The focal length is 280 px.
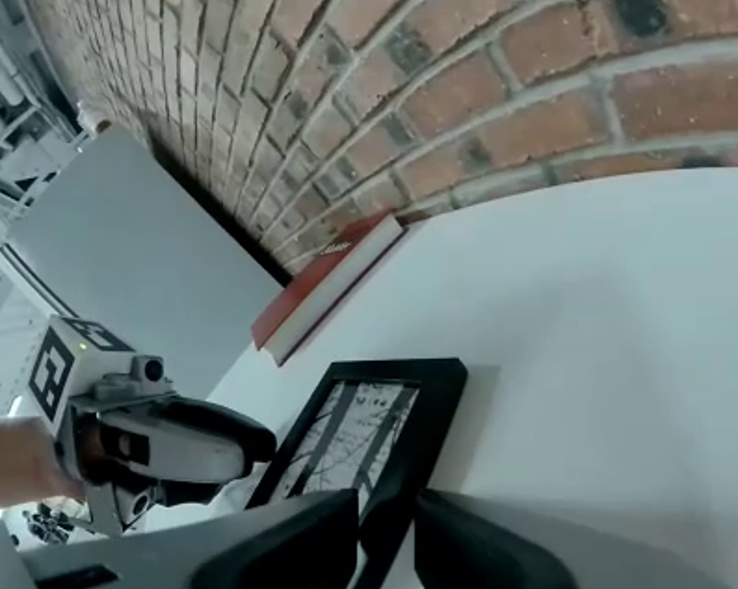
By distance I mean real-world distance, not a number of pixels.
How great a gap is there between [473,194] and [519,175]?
0.197 ft

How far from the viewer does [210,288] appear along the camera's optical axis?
32.43 inches

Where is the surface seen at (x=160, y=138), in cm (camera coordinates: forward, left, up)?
(78.6, 67.0, 53.7)

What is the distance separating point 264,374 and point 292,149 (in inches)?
14.13

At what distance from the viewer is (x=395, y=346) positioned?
202 mm

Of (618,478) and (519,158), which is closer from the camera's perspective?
(618,478)

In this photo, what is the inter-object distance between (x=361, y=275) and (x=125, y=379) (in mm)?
275

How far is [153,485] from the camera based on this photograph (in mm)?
159

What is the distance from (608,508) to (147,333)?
3.263ft

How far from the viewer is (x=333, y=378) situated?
0.192 metres

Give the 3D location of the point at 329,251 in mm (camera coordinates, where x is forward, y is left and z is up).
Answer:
(439, 60, 66)

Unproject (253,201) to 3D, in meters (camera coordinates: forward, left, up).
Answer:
(0.732, 0.303, 0.253)

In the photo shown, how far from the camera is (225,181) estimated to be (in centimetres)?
73.6

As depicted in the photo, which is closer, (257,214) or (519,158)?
(519,158)

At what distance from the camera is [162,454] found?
0.425 ft

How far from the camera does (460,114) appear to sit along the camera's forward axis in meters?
0.244

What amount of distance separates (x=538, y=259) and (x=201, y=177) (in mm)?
999

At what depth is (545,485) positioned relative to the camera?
0.073 metres

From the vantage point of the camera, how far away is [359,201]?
0.451 meters

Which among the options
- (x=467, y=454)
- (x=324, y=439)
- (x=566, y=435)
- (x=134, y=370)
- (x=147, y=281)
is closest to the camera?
(x=566, y=435)

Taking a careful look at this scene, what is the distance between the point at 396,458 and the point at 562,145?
0.264 m

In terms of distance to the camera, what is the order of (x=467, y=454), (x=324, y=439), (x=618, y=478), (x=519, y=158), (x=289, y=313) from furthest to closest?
(x=289, y=313), (x=519, y=158), (x=324, y=439), (x=467, y=454), (x=618, y=478)

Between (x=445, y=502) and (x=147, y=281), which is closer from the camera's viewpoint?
(x=445, y=502)
